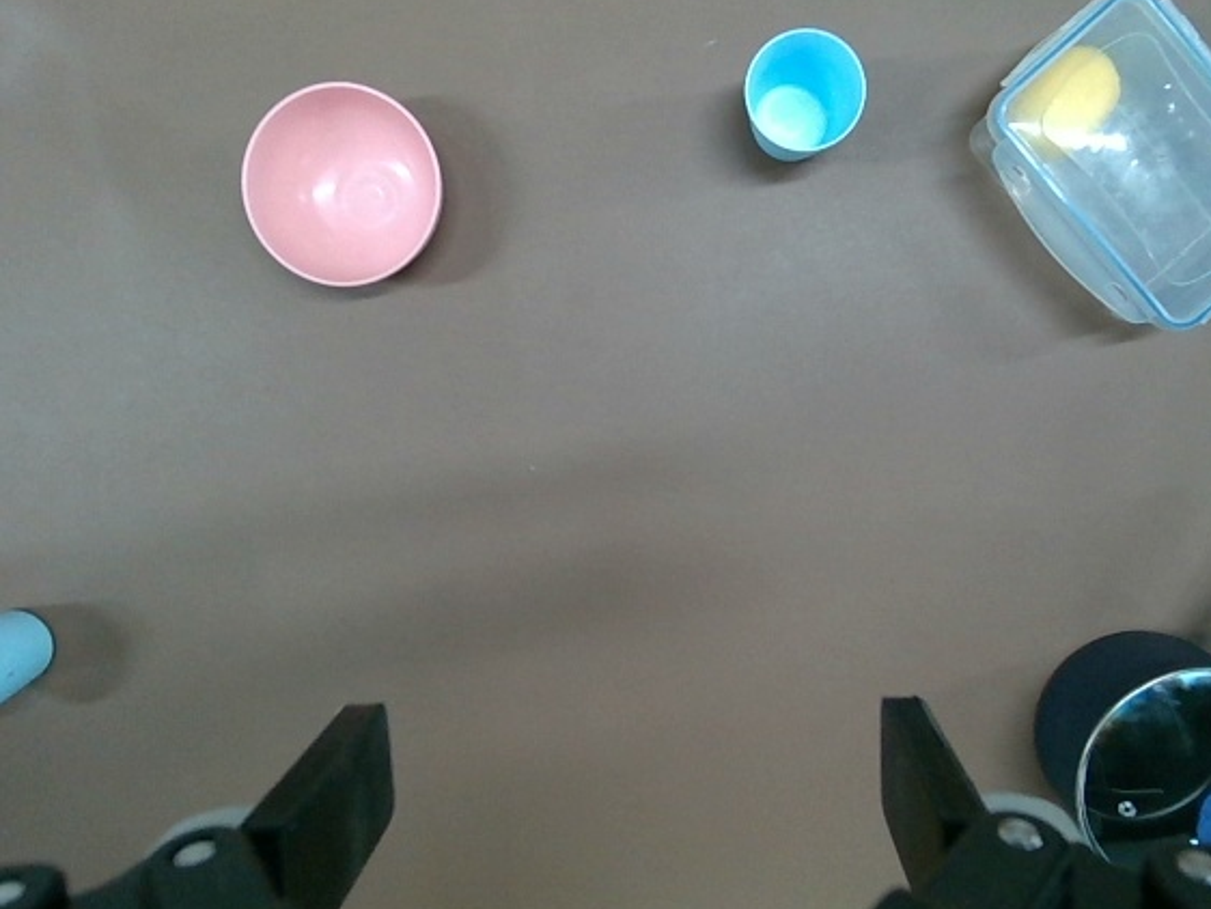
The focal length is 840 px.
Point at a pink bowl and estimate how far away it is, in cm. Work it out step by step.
Location: (341, 171)
Opposite edges: (341, 82), (341, 285)
Size in pixels = 285 − 82 = 203 px
Actual size ≈ 13.6 cm
Distance = focal length × actual size ÷ size in pixels = 840 × 13.6 ÷ 203 = 56.3 cm
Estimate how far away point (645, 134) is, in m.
0.604
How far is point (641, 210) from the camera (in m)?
0.608
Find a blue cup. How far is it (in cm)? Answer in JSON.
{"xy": [806, 80], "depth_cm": 58.1}
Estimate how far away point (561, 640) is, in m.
0.636
